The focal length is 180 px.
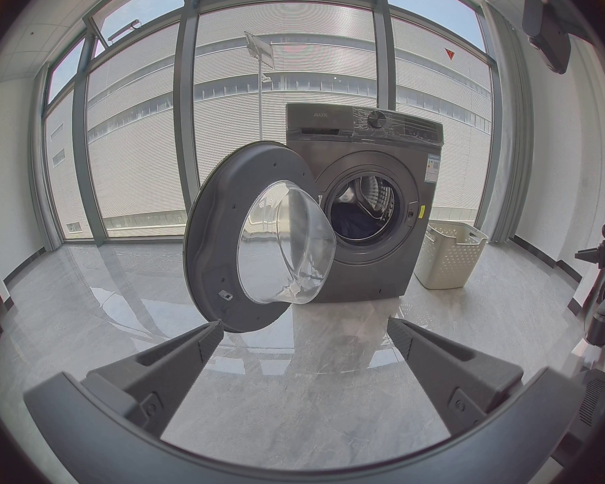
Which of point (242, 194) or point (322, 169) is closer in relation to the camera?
point (242, 194)

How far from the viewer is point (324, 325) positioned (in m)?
0.73

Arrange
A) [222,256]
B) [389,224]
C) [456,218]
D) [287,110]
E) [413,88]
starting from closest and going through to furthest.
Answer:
[222,256], [287,110], [389,224], [413,88], [456,218]

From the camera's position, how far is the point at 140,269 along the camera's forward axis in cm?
101.1

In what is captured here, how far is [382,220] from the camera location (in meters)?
0.73

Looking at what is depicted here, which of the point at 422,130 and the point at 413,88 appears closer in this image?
the point at 422,130

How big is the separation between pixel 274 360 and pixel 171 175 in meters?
1.52

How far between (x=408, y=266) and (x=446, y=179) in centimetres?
124.1

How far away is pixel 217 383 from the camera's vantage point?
18.63 inches

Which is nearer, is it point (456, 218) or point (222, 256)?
point (222, 256)

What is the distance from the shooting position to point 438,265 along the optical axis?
79.9cm

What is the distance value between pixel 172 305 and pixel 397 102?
195.4cm

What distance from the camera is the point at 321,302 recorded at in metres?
0.83

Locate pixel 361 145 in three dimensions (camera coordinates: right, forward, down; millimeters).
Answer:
(195, 510, -314)

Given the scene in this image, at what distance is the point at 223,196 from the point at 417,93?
161.9cm

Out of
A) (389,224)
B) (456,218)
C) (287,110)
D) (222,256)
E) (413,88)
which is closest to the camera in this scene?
(222,256)

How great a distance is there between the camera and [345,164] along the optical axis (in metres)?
0.55

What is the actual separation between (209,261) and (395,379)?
70.1 cm

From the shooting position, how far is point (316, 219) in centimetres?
44.0

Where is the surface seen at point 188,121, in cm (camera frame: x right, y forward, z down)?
(-83.7, 97.0, -87.1)

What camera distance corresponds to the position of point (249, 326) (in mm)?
355

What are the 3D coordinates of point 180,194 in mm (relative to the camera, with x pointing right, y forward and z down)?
(-1031, 1265, -397)

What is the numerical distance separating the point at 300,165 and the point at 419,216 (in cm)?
53.9
